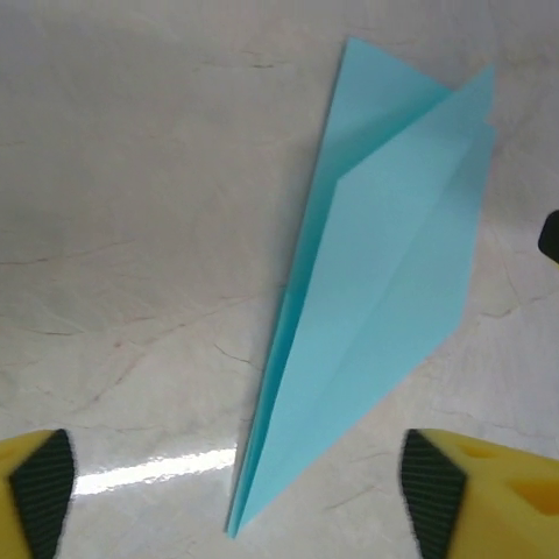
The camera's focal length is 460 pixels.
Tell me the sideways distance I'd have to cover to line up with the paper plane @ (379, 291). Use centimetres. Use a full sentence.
The horizontal offset in the image from the tool tip to the paper plane @ (379, 291) is 6 centimetres right.
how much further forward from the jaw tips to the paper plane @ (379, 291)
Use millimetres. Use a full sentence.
The forward distance from the fingertips along the gripper's pointing direction to the paper plane @ (379, 291) is 105 millimetres.
